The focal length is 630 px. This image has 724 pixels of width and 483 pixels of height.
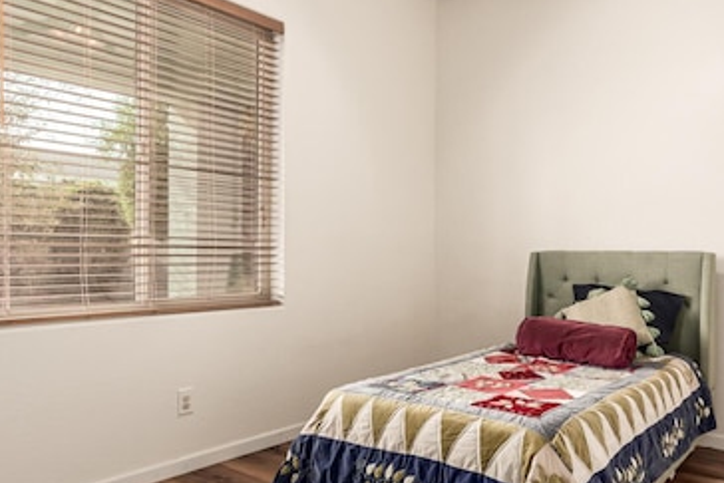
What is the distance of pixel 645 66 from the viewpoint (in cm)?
345

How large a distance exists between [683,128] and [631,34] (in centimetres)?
65

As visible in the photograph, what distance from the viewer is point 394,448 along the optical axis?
2081 mm

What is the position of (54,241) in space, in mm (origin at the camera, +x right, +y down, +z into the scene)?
(-1229, 1, 2710)

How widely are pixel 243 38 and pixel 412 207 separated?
158cm

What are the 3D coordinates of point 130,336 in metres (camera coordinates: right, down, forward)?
(-1.00, 0.42, 2.88)

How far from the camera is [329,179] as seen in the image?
3.75 meters

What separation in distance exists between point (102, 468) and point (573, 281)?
8.39 feet

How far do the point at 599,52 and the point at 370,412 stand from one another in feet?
8.69

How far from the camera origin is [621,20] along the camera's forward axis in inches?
140

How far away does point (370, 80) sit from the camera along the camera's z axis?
4.03 metres

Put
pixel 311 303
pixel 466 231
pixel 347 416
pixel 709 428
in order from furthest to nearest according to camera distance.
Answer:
pixel 466 231
pixel 311 303
pixel 709 428
pixel 347 416

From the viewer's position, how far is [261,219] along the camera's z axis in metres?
3.49

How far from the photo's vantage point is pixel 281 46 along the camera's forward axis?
3.53 meters

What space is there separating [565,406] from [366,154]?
90.7 inches

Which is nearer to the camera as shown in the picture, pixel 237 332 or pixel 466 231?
pixel 237 332

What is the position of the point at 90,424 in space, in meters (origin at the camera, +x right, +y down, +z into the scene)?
(-1.11, 0.76, 2.75)

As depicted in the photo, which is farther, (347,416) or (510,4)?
(510,4)

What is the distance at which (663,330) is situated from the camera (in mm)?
3041

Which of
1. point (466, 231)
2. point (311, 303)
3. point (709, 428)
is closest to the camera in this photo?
point (709, 428)

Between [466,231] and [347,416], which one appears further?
[466,231]

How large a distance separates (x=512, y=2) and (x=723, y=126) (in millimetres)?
1627

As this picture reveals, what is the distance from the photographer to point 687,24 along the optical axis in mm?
3296
